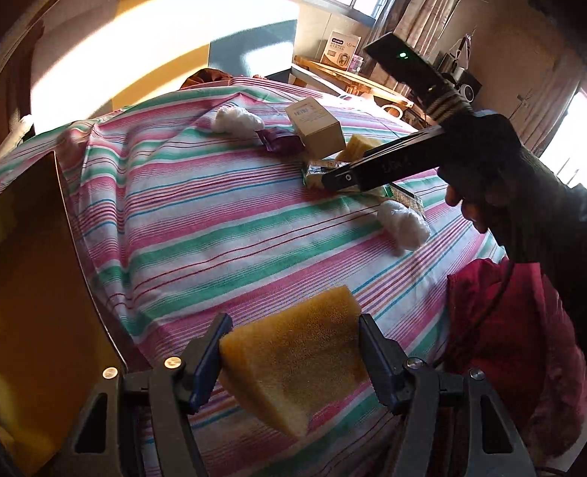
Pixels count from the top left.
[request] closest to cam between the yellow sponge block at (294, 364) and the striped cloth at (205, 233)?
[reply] the yellow sponge block
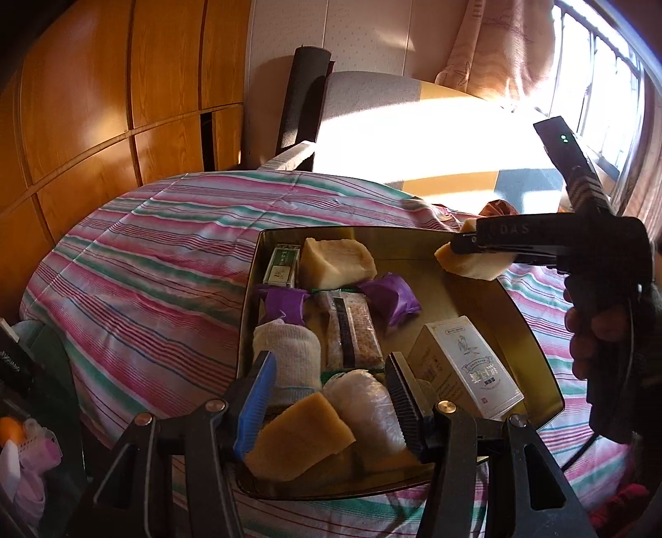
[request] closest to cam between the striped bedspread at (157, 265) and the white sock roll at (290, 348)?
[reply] the white sock roll
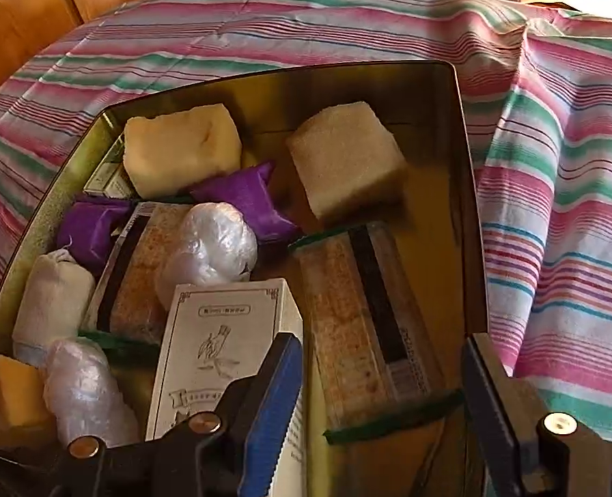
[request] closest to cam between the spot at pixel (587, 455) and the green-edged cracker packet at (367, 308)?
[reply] the spot at pixel (587, 455)
